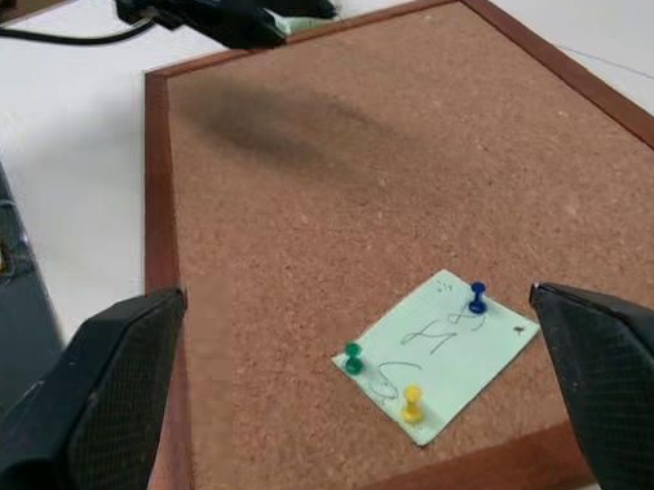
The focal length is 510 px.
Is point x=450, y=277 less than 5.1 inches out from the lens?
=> no
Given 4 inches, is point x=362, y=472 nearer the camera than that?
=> no
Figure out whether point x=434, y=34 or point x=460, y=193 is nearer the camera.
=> point x=460, y=193
